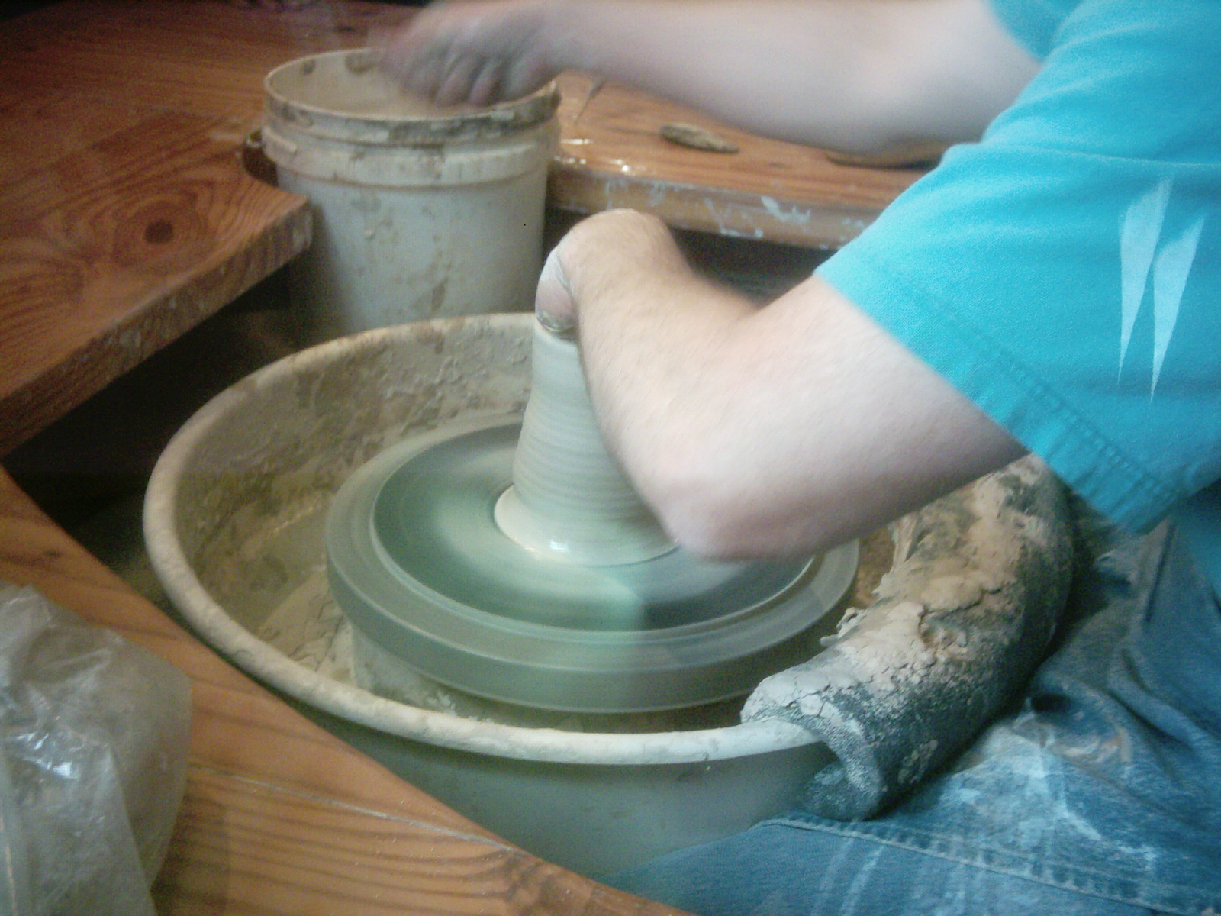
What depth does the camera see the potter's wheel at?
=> 104.4 cm.
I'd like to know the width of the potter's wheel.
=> 35.9 cm.
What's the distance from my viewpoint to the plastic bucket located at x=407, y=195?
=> 124.5 cm.
